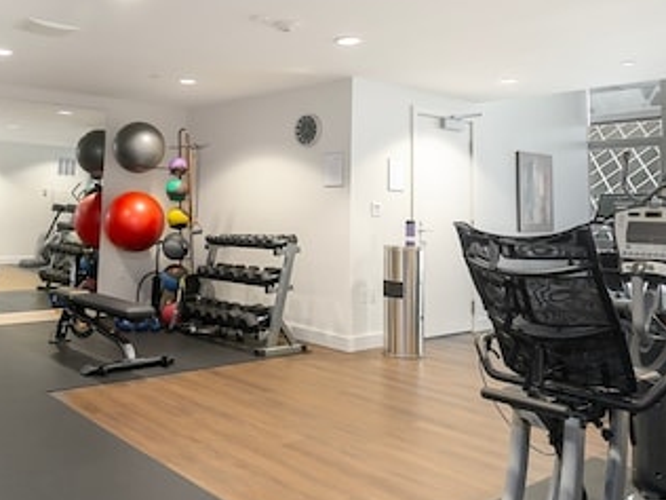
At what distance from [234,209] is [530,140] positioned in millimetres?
3557

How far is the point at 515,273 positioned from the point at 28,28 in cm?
365

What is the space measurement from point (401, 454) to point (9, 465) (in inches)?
75.4

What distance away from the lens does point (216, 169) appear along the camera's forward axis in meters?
6.81

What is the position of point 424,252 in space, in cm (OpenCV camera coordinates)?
(83, 3, 619)

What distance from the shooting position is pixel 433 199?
20.9 ft

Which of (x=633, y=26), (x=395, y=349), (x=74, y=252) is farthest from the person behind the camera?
(x=74, y=252)

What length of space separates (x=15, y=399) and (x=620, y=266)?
351 centimetres

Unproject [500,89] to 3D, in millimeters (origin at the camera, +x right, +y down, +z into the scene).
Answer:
(1559, -1559, 6389)

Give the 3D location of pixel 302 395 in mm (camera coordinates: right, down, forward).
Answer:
(-229, 977, 4065)

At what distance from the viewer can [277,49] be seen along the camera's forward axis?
4.61 meters

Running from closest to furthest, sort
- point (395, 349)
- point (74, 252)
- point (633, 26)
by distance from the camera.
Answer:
point (633, 26), point (395, 349), point (74, 252)

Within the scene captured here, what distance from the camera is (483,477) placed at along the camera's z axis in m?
2.95

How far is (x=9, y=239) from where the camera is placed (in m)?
7.01

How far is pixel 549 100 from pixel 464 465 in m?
5.85

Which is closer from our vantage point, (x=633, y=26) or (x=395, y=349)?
(x=633, y=26)

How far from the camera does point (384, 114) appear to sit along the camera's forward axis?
5.88 meters

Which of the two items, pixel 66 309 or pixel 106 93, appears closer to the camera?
pixel 66 309

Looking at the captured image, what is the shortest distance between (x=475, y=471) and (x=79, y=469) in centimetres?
186

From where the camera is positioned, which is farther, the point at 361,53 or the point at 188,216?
the point at 188,216

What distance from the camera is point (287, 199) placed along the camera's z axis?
6096mm

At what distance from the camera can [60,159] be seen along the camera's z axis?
275 inches

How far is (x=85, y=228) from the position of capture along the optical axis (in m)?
6.32
